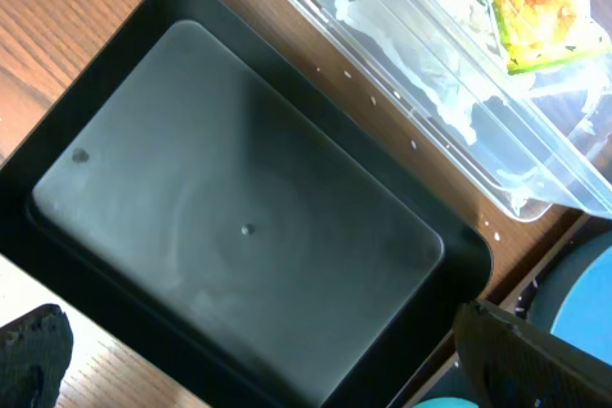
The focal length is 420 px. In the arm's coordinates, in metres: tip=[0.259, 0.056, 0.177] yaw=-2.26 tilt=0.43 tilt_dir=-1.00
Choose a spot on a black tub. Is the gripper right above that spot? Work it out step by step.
Black tub: at (195, 200)
Spot straight below the gripper: (218, 213)
Gap right in the picture ≈ -0.016 m
Gap up in the picture ≈ 0.008 m
Picture right, in the arm's axes = (cos(yaw), sin(yaw)) = (cos(-2.26), sin(-2.26)) = (-0.636, -0.772)
Picture up, in the arm's axes = (-sin(yaw), cos(yaw)) = (0.772, -0.636)
Move = gap right × picture right + gap up × picture up = -0.016 × (-0.636, -0.772) + 0.008 × (0.772, -0.636) = (0.016, 0.007) m
Goal = tip + move = (0.259, 0.056) + (0.016, 0.007) = (0.275, 0.063) m
Distance to move = √(0.016² + 0.007²) = 0.017 m
Lined up (within 0.02 m)? 0.017 < 0.02, so yes
